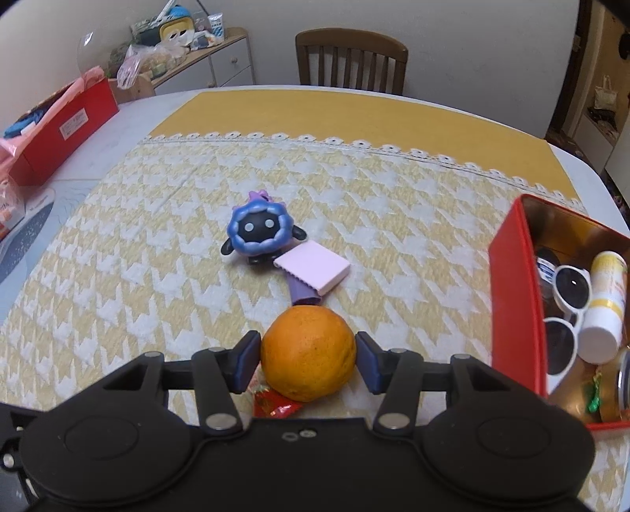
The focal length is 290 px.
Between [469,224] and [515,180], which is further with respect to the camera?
[515,180]

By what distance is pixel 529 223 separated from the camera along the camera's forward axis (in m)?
0.202

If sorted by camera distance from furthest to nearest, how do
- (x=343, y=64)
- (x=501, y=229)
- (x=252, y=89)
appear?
(x=343, y=64), (x=252, y=89), (x=501, y=229)

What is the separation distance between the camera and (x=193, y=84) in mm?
685

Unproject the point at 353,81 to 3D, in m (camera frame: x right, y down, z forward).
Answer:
(0.165, -0.701, 0.929)

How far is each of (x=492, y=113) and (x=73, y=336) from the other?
4.421ft

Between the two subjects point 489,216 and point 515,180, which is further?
point 515,180

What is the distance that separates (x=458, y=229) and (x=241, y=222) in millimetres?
190

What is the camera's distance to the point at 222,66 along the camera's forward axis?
79.2 centimetres

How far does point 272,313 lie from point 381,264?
0.092m

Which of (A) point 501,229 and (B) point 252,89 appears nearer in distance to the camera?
(A) point 501,229

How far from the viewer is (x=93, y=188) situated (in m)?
0.336

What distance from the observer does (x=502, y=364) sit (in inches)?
6.11

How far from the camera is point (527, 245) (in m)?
0.157

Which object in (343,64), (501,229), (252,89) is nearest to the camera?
(501,229)

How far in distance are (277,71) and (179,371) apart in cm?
124.1

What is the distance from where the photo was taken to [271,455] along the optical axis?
0.047 meters

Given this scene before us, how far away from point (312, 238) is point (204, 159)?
0.193m

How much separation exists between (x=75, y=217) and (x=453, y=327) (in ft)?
1.468

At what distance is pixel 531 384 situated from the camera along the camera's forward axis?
112mm

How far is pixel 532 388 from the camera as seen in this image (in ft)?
0.361

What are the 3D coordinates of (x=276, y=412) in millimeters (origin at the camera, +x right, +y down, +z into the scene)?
(-17, 75, 140)

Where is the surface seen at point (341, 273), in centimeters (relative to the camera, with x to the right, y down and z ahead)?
(2.3, 0.3, 20.9)
